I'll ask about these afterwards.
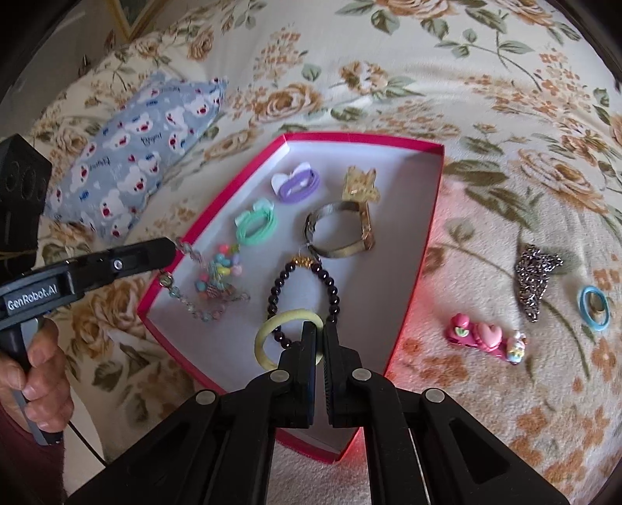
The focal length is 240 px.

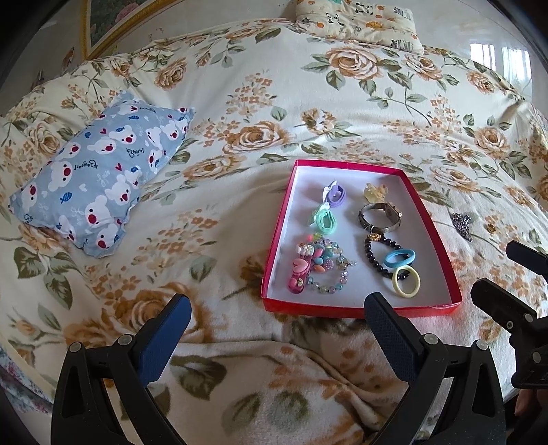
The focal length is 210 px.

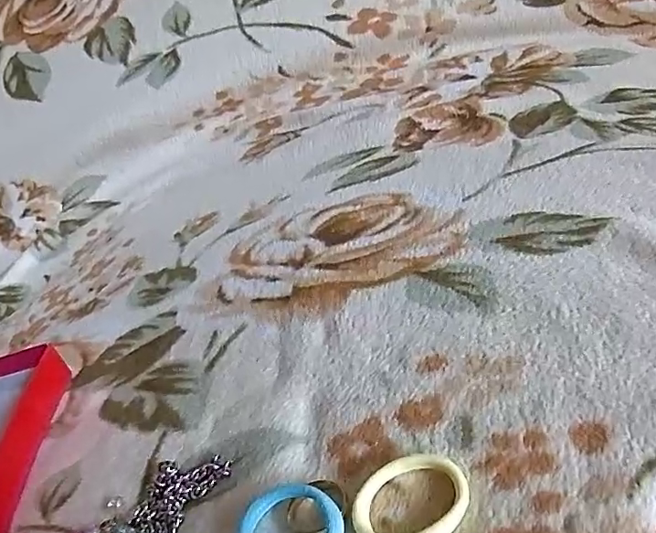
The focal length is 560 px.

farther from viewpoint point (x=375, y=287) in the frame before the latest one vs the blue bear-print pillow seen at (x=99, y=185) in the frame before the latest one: The blue bear-print pillow seen at (x=99, y=185) in the frame before the latest one
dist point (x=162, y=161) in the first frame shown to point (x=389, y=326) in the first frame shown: 62.2 cm
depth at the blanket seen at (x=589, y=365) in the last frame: 19.1 cm
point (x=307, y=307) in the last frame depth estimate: 28.5 cm
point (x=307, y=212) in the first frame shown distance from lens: 22.8 cm
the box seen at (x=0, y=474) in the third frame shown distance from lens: 24.3 cm
